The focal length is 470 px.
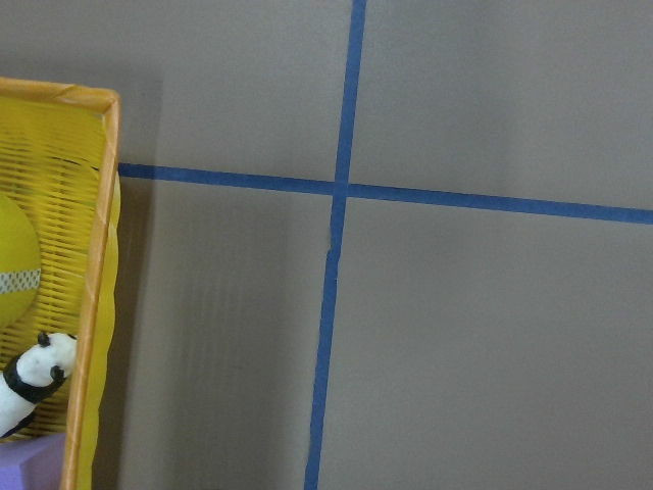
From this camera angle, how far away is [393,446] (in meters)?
0.35

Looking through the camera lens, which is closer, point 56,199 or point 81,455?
point 81,455

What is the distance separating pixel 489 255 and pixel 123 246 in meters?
0.27

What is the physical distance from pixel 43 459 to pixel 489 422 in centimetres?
30.9

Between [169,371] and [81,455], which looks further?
[169,371]

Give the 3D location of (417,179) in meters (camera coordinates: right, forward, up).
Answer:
(0.066, 0.345, 0.047)

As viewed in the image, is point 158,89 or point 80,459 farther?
point 158,89

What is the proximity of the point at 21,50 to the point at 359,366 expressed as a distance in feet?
1.16

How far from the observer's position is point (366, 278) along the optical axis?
1.138ft

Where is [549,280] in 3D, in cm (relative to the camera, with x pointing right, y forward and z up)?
(16.0, 34.0, -2.7)

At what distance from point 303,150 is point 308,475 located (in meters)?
0.24

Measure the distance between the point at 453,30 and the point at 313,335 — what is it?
0.806 feet

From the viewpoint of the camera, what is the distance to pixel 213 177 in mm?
351

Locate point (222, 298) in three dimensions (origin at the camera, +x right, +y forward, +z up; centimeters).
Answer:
(-7.8, 35.1, -4.1)

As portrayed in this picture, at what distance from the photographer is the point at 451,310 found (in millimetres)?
344

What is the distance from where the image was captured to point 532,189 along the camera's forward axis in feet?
1.12

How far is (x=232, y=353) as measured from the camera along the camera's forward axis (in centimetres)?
35.1

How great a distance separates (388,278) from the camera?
346 millimetres

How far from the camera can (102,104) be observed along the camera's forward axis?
28.5 cm

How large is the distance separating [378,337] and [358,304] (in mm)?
28

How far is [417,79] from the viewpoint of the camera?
0.34 meters
